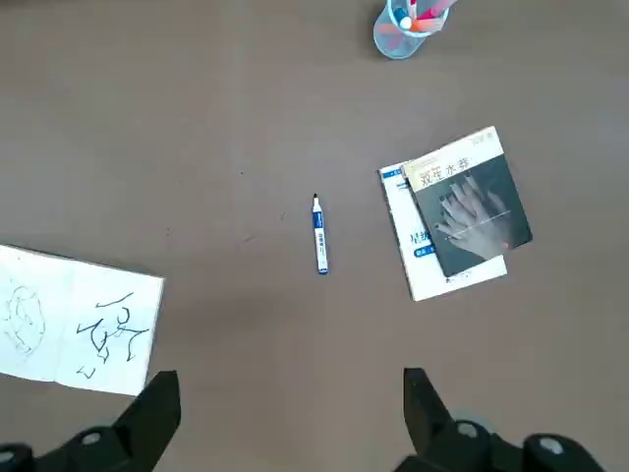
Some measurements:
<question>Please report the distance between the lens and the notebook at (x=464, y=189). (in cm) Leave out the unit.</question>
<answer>63.7</answer>
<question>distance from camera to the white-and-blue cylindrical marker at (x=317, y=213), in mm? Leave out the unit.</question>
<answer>646</answer>
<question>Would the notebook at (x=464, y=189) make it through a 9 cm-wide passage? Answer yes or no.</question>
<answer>no</answer>
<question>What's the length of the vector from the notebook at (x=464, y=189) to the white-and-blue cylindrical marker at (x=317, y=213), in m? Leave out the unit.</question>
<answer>0.249</answer>
